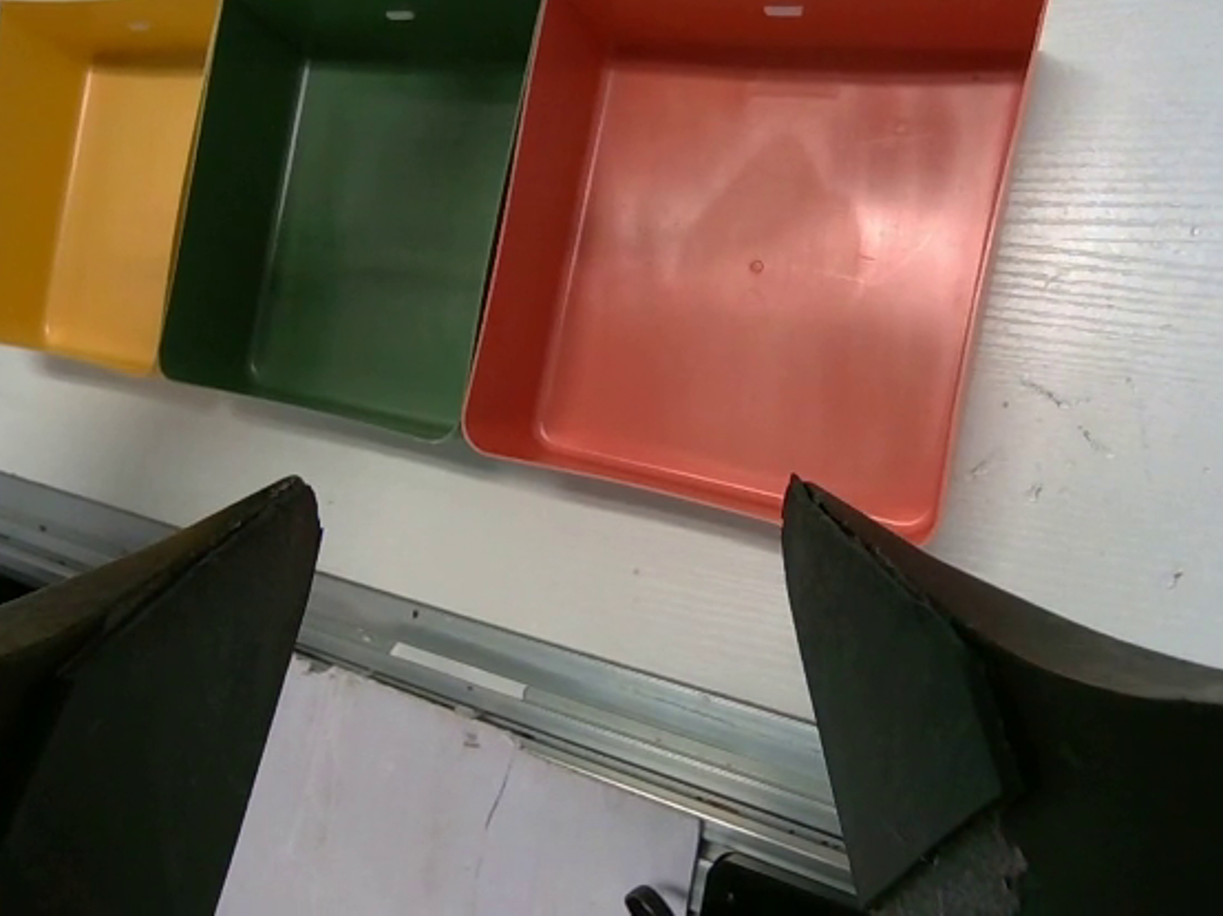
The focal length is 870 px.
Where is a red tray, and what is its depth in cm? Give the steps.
Pixel: (764, 153)
Edge pixels: (517, 156), (987, 252)
Size in pixels = √((987 − 517)² + (252 − 156)²) = 480 px
Real size ≈ 18.8 cm
Distance = focal length × real size ÷ size in pixels = 870 × 18.8 ÷ 480 = 34.1 cm
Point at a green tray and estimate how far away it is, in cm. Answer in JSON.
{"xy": [360, 104], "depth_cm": 45.8}
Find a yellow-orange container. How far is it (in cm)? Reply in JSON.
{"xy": [96, 82], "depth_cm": 54.7}
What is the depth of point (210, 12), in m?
0.45
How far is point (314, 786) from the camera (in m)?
0.44
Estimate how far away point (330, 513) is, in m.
0.45
